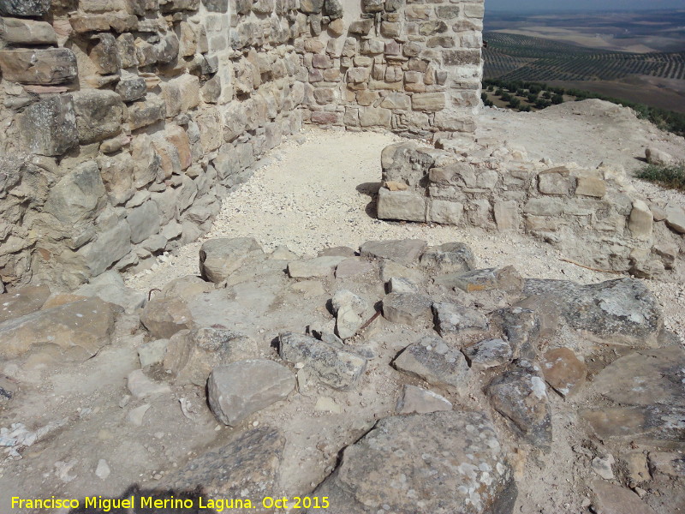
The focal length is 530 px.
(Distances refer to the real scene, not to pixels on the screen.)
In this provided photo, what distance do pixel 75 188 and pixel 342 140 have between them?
482 centimetres

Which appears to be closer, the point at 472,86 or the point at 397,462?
the point at 397,462

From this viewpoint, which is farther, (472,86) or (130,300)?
(472,86)

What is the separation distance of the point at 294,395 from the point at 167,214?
2499mm

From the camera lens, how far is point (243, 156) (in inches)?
234

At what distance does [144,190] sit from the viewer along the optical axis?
4.13 meters

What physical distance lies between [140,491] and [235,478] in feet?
1.20

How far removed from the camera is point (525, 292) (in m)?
3.39

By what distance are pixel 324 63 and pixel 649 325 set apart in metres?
6.06

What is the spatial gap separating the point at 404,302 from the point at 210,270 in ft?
4.69

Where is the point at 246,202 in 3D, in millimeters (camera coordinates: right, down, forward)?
(-1009, -570, 5578)

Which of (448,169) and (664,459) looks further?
(448,169)

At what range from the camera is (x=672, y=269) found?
14.8ft

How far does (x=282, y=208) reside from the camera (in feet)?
17.9

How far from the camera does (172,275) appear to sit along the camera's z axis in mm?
4102

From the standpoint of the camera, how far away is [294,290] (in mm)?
3365

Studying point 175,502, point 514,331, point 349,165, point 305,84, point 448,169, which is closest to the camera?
point 175,502

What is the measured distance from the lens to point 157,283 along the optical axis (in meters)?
3.96

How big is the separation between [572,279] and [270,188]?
3248 millimetres

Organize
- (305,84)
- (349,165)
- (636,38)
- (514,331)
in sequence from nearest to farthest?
(514,331) < (349,165) < (305,84) < (636,38)

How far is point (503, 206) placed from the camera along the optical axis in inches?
187

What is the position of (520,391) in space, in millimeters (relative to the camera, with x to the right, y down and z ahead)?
(834, 629, 2498)

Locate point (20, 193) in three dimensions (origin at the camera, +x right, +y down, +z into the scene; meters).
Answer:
(-1.92, -0.38, 3.16)
